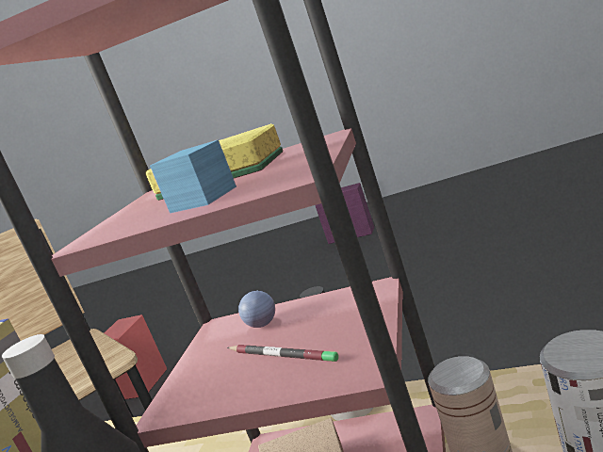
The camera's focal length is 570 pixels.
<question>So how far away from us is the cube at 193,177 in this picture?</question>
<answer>approximately 0.425 m</answer>
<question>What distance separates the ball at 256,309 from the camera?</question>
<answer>approximately 0.577 m</answer>
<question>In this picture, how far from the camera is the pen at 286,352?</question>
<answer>approximately 0.513 m</answer>
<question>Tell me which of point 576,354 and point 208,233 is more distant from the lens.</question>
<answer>point 576,354</answer>
